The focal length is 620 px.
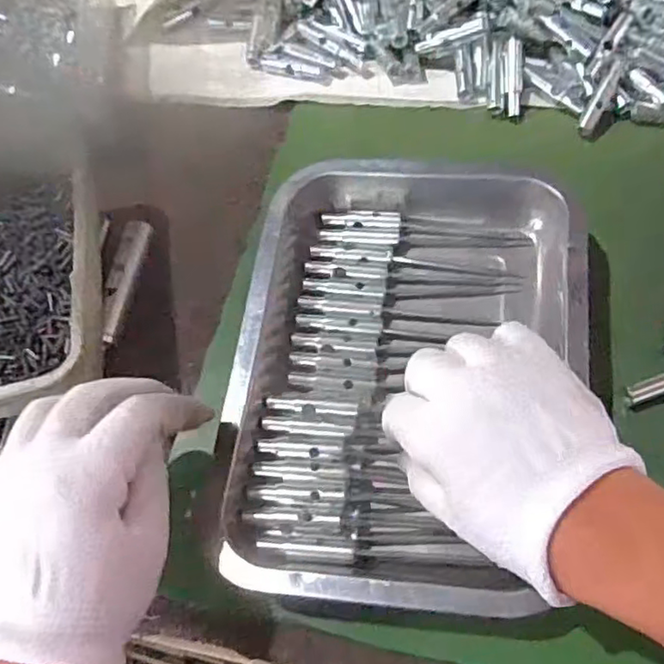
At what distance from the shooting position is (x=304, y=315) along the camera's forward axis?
381 mm

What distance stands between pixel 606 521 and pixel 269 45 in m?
0.410

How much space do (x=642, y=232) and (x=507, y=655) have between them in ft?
1.189

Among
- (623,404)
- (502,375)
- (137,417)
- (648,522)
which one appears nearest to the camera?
(648,522)

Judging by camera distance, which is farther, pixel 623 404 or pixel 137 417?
pixel 623 404

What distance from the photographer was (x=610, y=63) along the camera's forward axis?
16.65 inches

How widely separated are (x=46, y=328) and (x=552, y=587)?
31.5 centimetres

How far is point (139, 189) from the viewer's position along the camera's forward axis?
0.460 m

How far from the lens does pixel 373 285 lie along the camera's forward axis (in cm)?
38.6

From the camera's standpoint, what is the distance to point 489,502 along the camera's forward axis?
231mm

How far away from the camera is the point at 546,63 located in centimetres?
45.0

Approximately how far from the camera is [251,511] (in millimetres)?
321

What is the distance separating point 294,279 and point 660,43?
0.297 m

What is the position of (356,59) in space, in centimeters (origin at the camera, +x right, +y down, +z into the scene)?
(2.3, -19.3, 47.1)

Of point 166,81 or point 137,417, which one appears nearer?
point 137,417

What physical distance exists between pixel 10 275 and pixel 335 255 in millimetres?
197

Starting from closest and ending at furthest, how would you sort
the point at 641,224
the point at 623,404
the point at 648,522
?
the point at 648,522 → the point at 623,404 → the point at 641,224

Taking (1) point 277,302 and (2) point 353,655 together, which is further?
(1) point 277,302

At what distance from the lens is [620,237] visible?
50.5 cm

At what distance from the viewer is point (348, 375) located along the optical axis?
358 mm

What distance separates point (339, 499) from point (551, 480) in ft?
0.406

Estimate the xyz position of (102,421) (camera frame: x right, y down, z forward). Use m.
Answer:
(-0.095, 0.040, 0.277)

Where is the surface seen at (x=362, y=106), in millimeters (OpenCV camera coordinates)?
(27, -159, 465)
